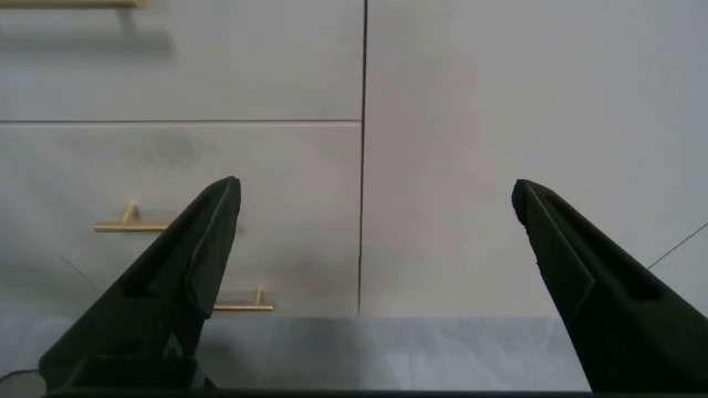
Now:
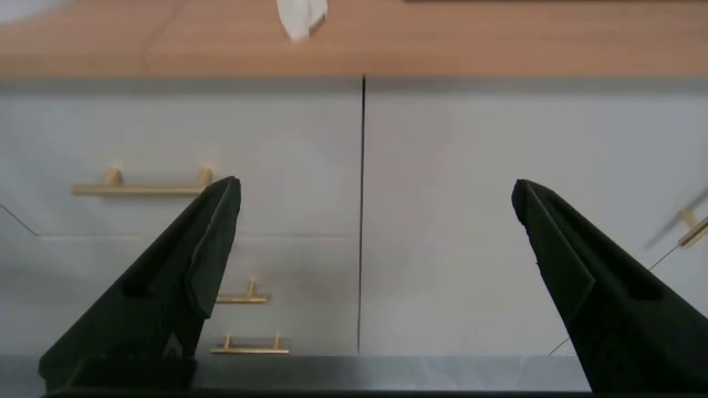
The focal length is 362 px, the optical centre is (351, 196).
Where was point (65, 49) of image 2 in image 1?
out of view
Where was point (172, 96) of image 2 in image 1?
out of view
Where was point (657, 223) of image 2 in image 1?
out of view
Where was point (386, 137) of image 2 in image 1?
out of view
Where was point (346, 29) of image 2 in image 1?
out of view
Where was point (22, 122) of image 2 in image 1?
out of view
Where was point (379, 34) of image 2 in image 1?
out of view
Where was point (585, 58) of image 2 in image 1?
out of view
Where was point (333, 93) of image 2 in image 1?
out of view
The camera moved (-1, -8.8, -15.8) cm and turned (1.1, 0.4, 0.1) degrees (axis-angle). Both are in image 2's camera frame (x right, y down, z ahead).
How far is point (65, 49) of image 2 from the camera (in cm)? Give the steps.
Same point in image 1: out of view, so can't triangulate
Depth ~ 27.5 cm
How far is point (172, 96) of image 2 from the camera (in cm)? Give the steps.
Same point in image 1: out of view, so can't triangulate
Depth ~ 33.3 cm
